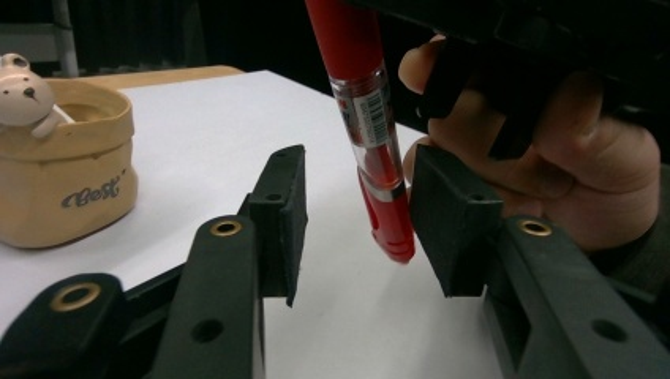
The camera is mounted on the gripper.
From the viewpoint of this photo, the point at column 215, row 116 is 42 centimetres away.
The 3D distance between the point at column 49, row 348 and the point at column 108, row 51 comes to 263 centimetres.
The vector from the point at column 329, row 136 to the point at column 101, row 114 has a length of 27 centimetres.
